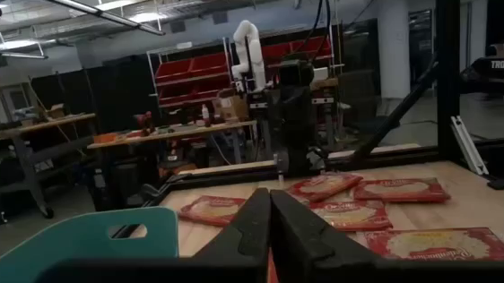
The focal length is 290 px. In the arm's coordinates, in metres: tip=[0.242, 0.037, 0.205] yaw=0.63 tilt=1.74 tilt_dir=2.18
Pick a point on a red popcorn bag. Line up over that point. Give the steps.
Red popcorn bag: pixel (471, 244)
Spot straight below the gripper: below the image
Gap right in the image ≈ 0.274 m
Gap up in the image ≈ 0.272 m
Image right, in the arm's axes = (cos(yaw), sin(yaw)) = (cos(0.63), sin(0.63)) = (0.808, 0.589)
Image up, in the arm's axes = (-sin(yaw), cos(yaw)) = (-0.589, 0.808)
Move = gap right · image right + gap up · image up = 0.274 · (0.808, 0.589) + 0.272 · (-0.589, 0.808) = (0.061, 0.381) m
New position = tip + move = (0.242, 0.037) + (0.061, 0.381) = (0.303, 0.418) m
Length of the move = √(0.061² + 0.381²) = 0.386 m
Lined up to begin with (within 0.02 m)? 0.386 ≥ 0.02, so no
